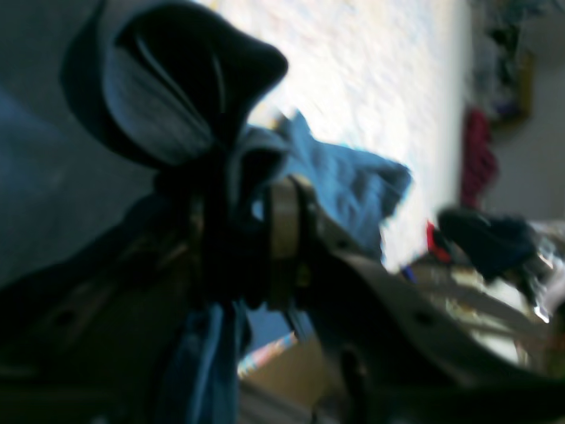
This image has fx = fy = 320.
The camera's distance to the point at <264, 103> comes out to 0.229 m.
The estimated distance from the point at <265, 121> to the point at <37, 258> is 0.165 m.
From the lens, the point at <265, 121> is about 0.232 m away.
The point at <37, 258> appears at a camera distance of 0.118 m.
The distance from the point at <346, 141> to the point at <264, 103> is 0.140 m.
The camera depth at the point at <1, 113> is 0.107 m.
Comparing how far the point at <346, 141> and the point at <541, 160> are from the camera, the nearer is the point at <346, 141>.
